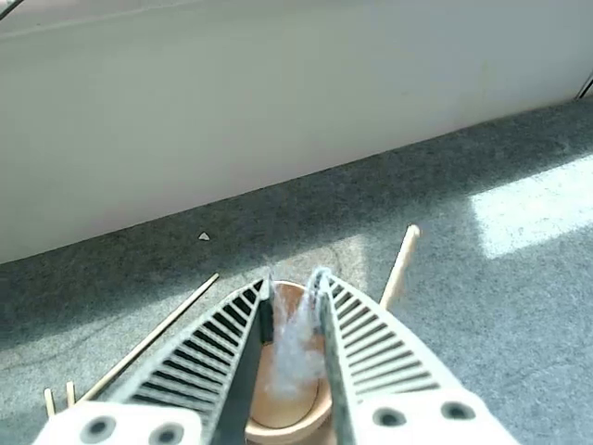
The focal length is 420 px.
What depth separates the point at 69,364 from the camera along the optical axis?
1.249 ft

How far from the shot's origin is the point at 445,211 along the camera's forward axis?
48.0 centimetres

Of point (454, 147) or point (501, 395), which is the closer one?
point (501, 395)

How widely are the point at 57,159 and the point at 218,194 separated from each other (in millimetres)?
168

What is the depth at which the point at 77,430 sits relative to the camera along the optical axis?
0.235ft

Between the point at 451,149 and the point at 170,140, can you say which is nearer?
the point at 170,140

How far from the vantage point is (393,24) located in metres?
0.394

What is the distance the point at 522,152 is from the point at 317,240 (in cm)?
29.7

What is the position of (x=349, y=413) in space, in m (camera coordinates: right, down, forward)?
(0.010, 0.036, 0.078)

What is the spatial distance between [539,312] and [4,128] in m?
0.496

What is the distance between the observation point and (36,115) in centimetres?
33.0

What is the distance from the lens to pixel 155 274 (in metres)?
0.436

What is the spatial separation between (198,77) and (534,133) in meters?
0.448

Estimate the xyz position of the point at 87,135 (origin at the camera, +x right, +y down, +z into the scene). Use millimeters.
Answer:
(-180, -74, 362)

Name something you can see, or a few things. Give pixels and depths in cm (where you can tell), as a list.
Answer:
- pale wall (279, 111): 42.4 cm
- paper cup (279, 403)

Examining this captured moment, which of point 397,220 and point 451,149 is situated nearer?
point 397,220

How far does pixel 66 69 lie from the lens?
1.017 ft

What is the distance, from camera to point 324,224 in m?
0.472
